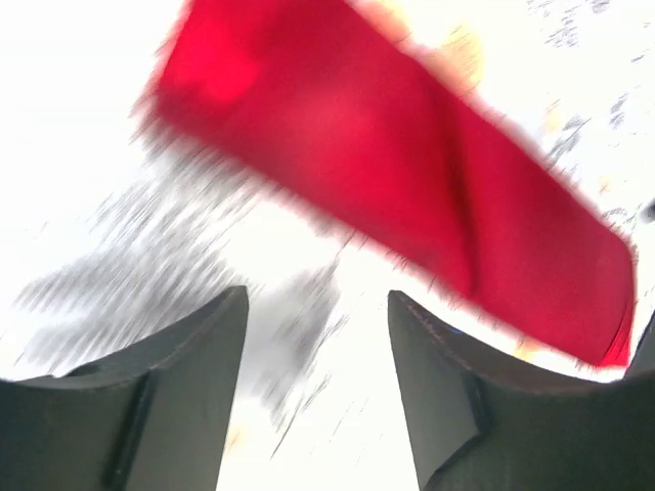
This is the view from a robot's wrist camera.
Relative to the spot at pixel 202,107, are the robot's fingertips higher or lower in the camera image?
Lower
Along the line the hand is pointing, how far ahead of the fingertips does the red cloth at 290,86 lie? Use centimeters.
5 cm
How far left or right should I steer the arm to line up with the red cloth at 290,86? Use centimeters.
Left: 1 cm
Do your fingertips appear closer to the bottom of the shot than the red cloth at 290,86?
Yes
